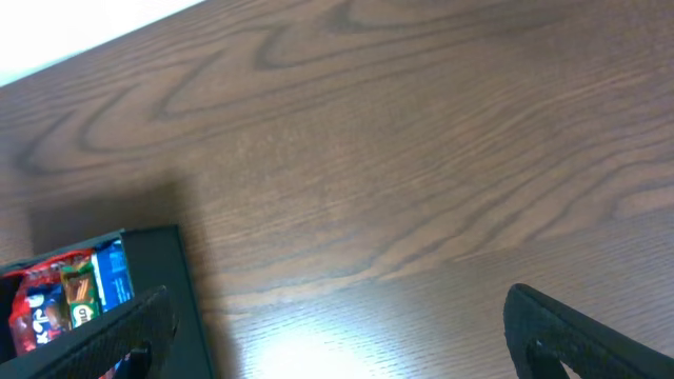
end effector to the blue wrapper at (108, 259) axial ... 184 millimetres
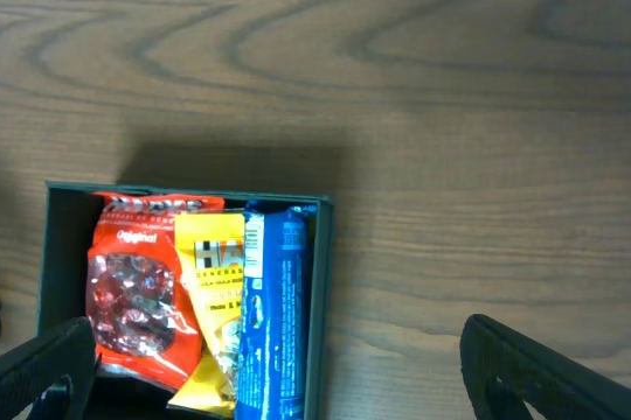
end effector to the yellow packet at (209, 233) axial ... 171 millimetres
